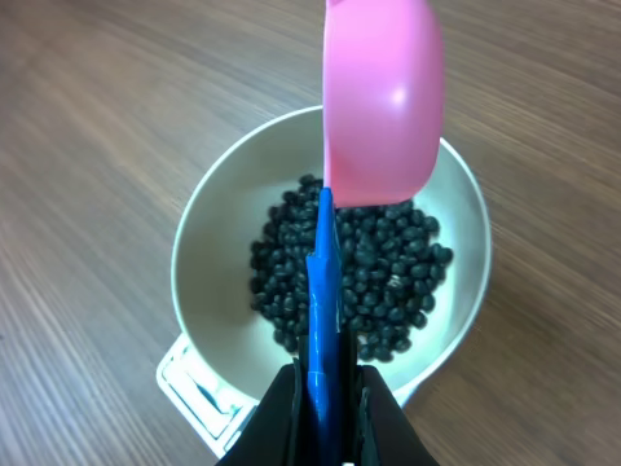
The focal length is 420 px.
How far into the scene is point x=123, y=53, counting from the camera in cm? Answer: 49.4 cm.
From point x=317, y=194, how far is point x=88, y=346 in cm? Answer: 24.2 cm.
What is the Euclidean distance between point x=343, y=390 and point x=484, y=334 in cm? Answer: 21.7 cm.
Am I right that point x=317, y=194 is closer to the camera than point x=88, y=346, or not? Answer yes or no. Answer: Yes.
